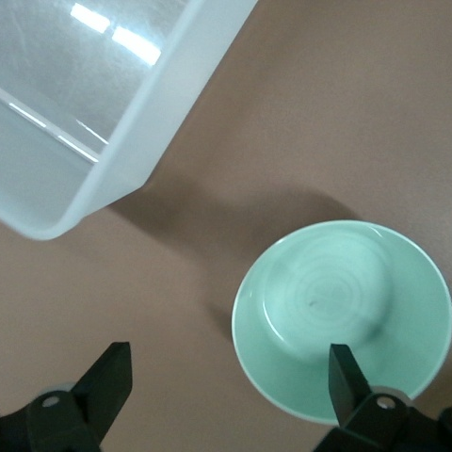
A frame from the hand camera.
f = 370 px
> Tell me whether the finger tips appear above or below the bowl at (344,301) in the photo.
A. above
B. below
B
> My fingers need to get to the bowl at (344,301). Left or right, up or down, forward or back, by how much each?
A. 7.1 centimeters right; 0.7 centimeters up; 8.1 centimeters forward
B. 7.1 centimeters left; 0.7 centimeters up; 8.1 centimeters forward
A
